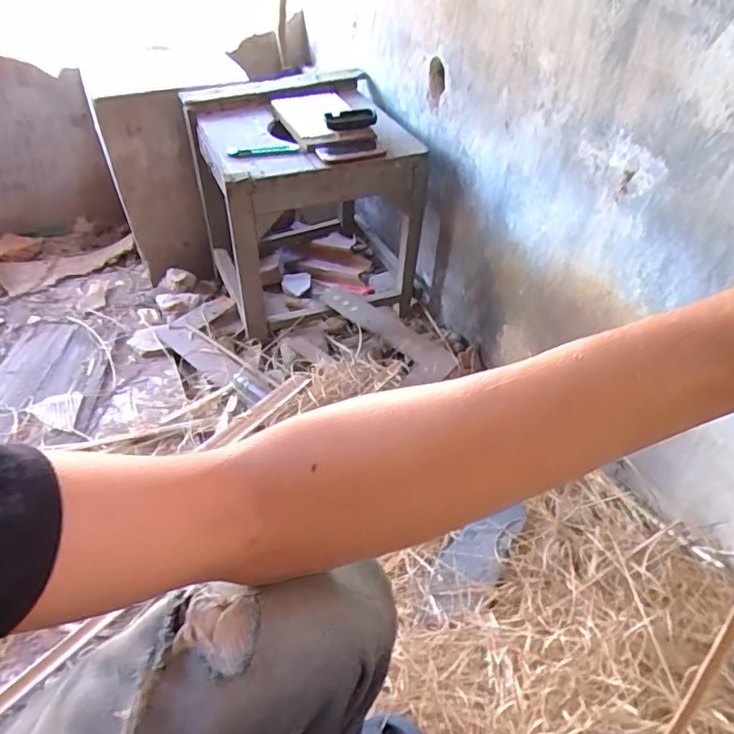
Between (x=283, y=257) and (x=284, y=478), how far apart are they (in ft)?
4.31

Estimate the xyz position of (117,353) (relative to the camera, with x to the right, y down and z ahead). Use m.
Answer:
(-0.581, -0.031, 1.265)

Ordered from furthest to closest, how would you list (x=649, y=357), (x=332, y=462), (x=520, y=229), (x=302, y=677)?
(x=520, y=229)
(x=302, y=677)
(x=332, y=462)
(x=649, y=357)

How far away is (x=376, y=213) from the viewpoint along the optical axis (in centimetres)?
154.0

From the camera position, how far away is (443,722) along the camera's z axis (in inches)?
27.58

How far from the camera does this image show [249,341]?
1.30 meters

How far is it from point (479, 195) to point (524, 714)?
0.89m

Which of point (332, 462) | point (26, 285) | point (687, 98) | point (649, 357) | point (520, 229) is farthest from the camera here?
point (26, 285)

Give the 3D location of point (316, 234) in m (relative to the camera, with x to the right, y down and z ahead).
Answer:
(-0.149, -0.391, 1.603)

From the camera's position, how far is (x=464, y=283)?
1262mm

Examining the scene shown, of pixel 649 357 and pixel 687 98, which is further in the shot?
pixel 687 98

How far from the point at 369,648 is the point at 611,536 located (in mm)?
703

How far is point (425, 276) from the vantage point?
4.603 feet

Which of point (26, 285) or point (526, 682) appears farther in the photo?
point (26, 285)

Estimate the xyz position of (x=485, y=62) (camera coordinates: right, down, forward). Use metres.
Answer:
(0.210, -0.539, 0.960)

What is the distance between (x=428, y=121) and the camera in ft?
3.89

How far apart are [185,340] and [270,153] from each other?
46.7 cm

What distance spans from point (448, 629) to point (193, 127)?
1.19 m

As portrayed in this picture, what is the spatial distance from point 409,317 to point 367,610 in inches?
47.11

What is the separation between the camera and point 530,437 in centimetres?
25.1

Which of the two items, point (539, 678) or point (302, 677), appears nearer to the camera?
point (302, 677)

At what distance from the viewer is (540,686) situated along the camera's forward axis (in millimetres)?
704

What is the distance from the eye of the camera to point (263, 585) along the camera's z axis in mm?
318
